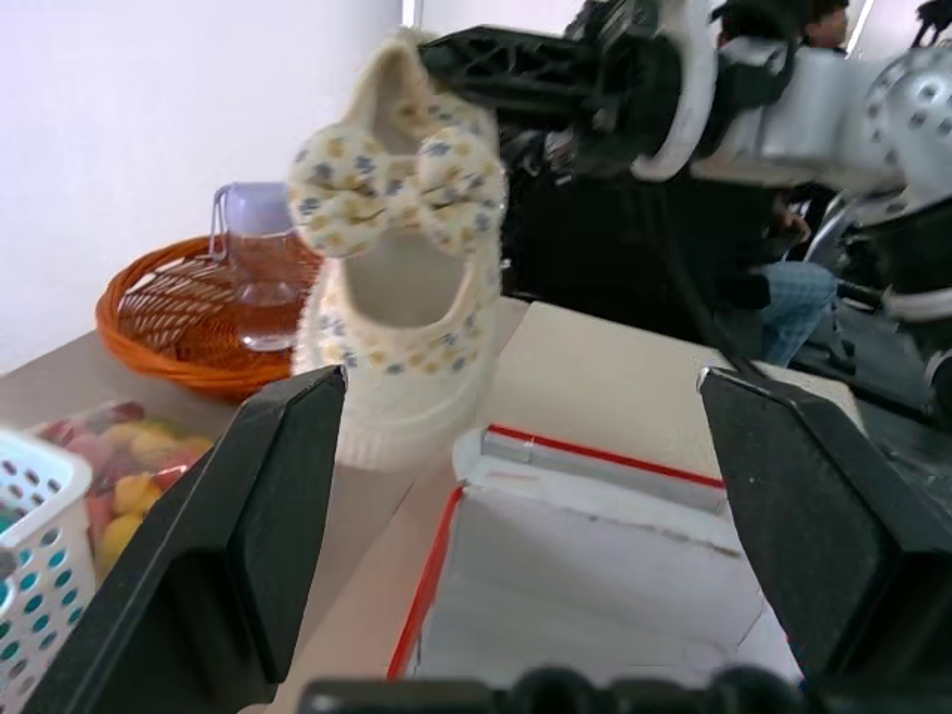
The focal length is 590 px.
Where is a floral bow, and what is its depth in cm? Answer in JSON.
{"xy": [354, 192], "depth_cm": 18.9}
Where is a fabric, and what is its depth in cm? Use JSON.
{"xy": [795, 319], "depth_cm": 113.2}
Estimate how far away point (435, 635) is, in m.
0.334
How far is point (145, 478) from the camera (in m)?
0.361
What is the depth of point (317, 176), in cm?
18.5
